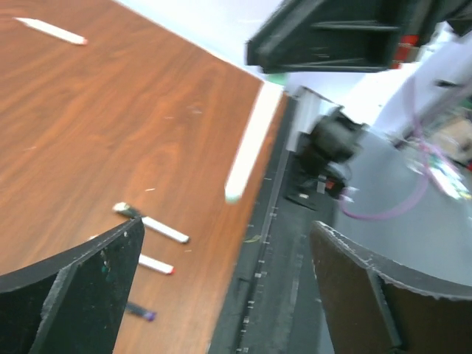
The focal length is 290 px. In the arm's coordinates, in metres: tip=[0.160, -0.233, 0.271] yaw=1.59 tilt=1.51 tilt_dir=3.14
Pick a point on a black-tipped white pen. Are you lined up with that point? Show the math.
Black-tipped white pen: at (122, 208)
Going straight down, the gripper lands at: (157, 325)
Gap right in the picture ≈ -0.073 m
Gap up in the picture ≈ 0.140 m
Picture right, in the arm's axes = (cos(yaw), sin(yaw)) = (cos(1.59), sin(1.59)) = (-0.019, 1.000)
Picture up, in the arm's axes = (-sin(yaw), cos(yaw)) = (-1.000, -0.019)
Move = gap right * picture right + gap up * picture up = -0.073 * (-0.019, 1.000) + 0.140 * (-1.000, -0.019) = (-0.139, -0.076) m
Target = tip + move = (0.160, -0.233) + (-0.139, -0.076) = (0.021, -0.309) m
Distance to move = sqrt((-0.139)^2 + (-0.076)^2) = 0.158 m
Lined up (within 0.02 m)? 0.158 >= 0.02, so no
